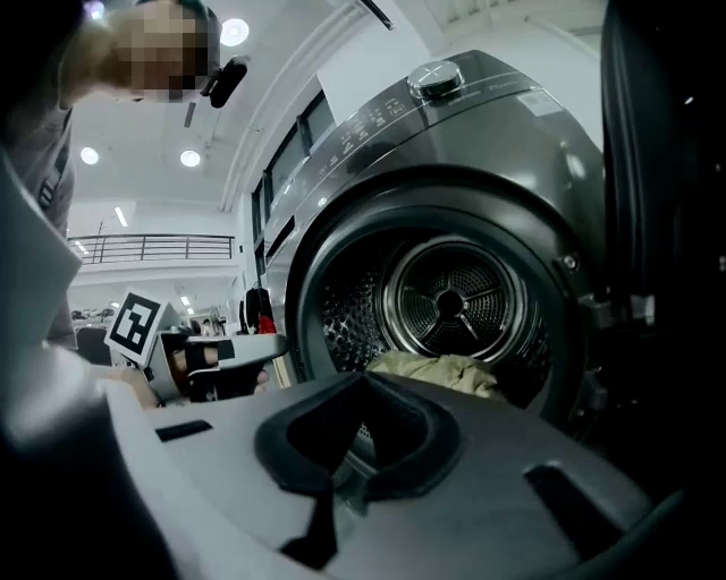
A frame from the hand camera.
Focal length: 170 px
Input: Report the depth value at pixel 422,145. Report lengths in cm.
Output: 13.8 cm.
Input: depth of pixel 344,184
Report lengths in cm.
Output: 20.1 cm.
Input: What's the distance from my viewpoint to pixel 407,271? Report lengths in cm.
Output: 67.0 cm.
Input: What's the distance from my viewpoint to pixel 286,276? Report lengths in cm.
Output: 31.0 cm.
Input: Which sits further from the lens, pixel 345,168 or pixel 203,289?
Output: Pixel 203,289.
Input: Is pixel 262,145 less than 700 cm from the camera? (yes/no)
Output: Yes.
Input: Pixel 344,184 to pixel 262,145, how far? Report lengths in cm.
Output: 493.3 cm.
